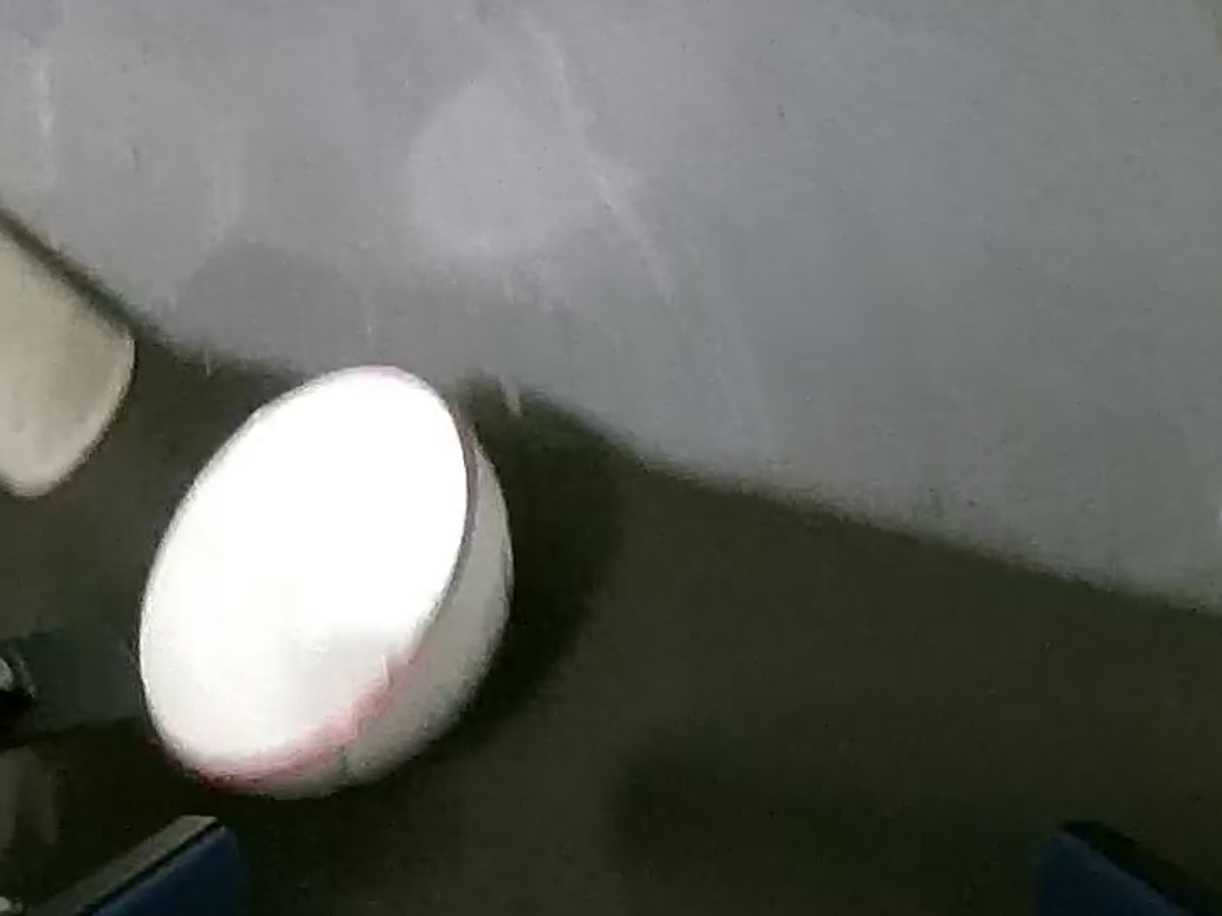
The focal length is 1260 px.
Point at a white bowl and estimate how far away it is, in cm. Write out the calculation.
Location: (330, 589)
Endpoints: (234, 784), (432, 388)
Size in pixels = √((432 − 234)² + (784 − 388)²) = 443 px
Actual size ≈ 7.9 cm
Distance = focal length × actual size / size in pixels = 1260 × 7.9 / 443 = 22.5 cm
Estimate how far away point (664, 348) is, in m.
0.203
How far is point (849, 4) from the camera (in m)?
0.111
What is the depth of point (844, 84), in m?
0.122
